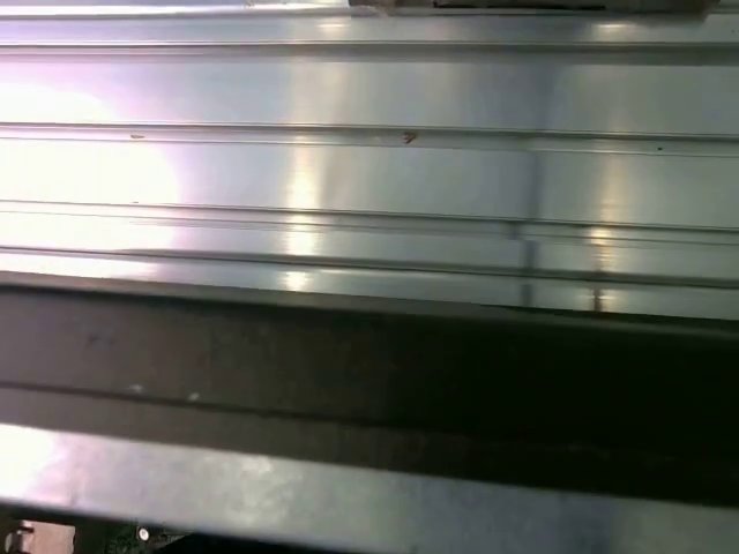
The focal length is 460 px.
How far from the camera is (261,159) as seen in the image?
22.7 cm

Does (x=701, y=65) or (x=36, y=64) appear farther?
(x=36, y=64)

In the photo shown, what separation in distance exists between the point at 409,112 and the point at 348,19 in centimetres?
5.4

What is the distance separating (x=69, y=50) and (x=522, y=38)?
21.9cm

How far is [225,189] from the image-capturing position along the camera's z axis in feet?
0.76

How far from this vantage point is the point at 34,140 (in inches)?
9.34

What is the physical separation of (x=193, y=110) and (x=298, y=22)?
0.215 feet

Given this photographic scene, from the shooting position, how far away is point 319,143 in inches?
8.70

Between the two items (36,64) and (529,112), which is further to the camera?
(36,64)

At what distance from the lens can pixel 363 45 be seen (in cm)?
21.4

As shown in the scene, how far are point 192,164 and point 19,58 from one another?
4.01 inches

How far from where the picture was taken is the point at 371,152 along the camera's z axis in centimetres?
22.3

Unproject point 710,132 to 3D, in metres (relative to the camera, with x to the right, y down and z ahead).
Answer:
(0.148, -0.065, 0.195)

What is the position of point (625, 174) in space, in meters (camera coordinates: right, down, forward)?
(0.120, -0.051, 0.211)

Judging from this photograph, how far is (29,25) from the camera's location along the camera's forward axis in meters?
0.23

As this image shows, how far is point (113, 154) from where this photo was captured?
0.772 ft
